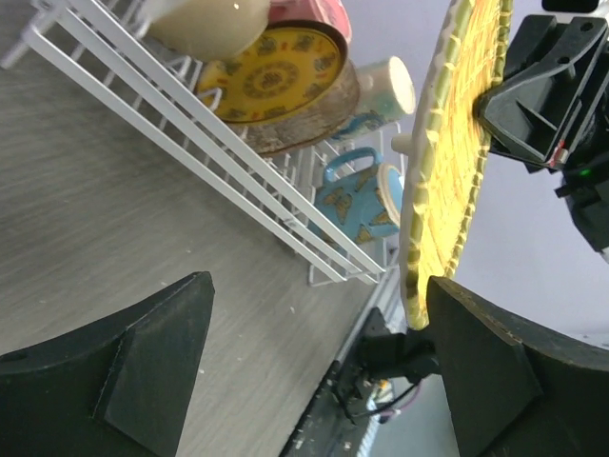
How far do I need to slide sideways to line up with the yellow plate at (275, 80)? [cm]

left by 4.2

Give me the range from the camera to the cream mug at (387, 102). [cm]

49.7

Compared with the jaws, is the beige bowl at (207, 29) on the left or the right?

left

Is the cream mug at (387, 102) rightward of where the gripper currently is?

Yes

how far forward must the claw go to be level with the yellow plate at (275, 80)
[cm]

27.5

